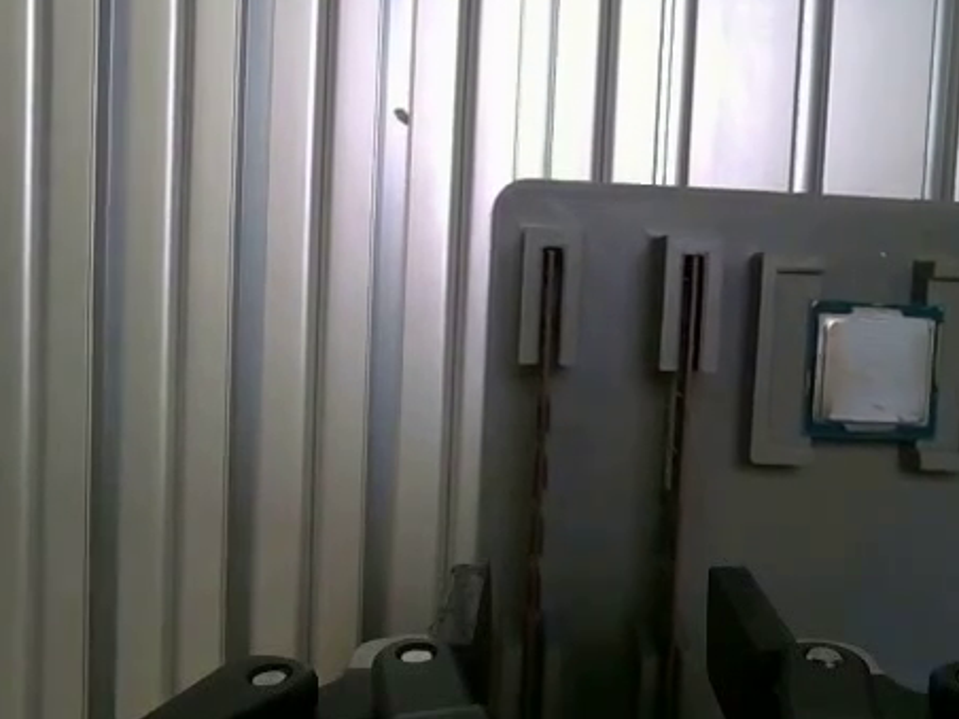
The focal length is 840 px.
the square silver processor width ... 0.032m
